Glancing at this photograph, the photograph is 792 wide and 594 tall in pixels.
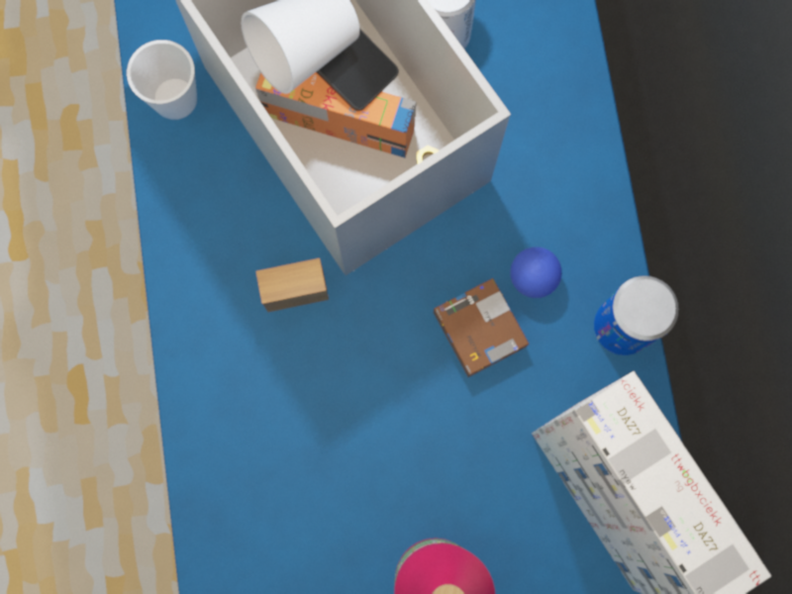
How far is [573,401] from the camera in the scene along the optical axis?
4.017 ft

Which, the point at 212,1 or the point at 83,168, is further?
the point at 83,168

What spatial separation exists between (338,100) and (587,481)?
1.569 ft

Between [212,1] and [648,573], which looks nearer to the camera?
[648,573]

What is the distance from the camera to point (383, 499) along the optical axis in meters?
1.205

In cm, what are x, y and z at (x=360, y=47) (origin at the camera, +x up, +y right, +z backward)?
(26.9, -3.8, -119.1)

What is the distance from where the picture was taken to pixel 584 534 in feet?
3.930

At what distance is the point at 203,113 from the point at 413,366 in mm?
383

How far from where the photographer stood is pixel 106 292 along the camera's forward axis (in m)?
1.888

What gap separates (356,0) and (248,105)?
0.288 metres

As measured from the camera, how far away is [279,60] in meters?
1.169

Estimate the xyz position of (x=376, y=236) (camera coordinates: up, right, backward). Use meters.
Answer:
(0.064, -0.020, -1.170)

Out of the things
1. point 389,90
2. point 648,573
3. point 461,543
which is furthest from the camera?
point 389,90

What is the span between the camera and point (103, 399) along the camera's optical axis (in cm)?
185.4

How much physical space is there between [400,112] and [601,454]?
454mm

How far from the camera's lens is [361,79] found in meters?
1.186

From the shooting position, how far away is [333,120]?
1.220m
